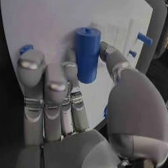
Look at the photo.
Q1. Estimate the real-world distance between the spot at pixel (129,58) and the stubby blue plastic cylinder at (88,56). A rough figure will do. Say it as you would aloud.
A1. Nineteen centimetres

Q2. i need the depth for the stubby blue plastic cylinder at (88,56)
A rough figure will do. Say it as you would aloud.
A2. Eleven centimetres

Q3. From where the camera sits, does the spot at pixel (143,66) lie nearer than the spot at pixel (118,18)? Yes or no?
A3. No

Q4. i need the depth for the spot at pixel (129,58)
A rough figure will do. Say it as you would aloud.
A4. Twenty-four centimetres

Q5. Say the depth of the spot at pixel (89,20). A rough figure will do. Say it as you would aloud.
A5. Eleven centimetres

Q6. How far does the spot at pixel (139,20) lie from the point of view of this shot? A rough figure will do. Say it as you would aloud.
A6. Eighteen centimetres

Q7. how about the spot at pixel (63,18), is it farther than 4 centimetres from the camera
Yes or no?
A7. Yes

